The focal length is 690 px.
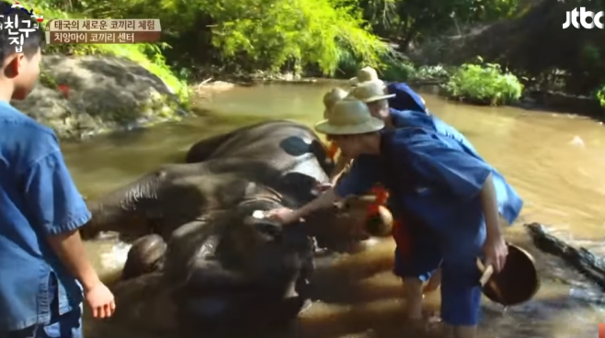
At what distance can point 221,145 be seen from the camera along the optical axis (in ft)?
23.6

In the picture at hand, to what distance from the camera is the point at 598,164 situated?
9318 millimetres

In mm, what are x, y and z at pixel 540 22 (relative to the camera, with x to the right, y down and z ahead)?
(6084, -3754, 17808)

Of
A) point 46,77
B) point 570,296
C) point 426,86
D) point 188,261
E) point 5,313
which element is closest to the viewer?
point 5,313

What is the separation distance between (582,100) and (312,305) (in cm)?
1375

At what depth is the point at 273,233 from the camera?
4244mm

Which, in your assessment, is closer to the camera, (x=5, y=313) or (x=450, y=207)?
(x=5, y=313)

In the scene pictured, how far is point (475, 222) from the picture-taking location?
349 cm

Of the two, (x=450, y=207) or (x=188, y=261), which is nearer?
(x=450, y=207)

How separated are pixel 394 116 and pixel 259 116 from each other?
9.09 metres

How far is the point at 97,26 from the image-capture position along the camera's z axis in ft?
38.6

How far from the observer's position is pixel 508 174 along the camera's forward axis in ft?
28.1

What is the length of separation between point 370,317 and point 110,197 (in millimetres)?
2493

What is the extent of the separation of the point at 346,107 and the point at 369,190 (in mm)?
1052

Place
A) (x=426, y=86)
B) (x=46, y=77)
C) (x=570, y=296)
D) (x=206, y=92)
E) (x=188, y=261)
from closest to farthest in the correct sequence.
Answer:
(x=188, y=261) < (x=570, y=296) < (x=46, y=77) < (x=206, y=92) < (x=426, y=86)

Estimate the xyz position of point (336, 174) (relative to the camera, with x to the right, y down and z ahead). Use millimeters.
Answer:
(284, 43, 5876)

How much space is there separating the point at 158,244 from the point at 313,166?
1801mm

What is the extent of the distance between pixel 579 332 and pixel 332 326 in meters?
1.56

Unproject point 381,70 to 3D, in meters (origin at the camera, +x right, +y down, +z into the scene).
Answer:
(2.18, -2.74, 19.25)

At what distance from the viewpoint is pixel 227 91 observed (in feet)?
55.0

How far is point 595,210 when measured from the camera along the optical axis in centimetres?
702

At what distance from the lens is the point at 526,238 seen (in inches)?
241
